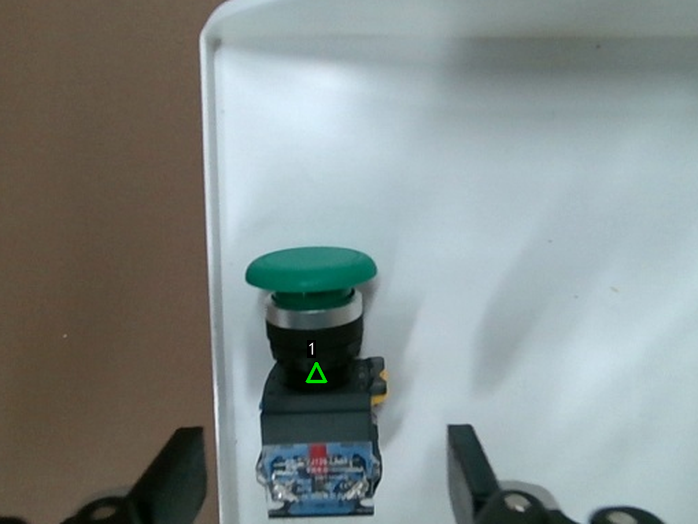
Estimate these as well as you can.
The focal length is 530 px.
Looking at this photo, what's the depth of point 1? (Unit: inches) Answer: 8.2
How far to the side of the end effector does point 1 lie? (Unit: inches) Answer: left 0.2
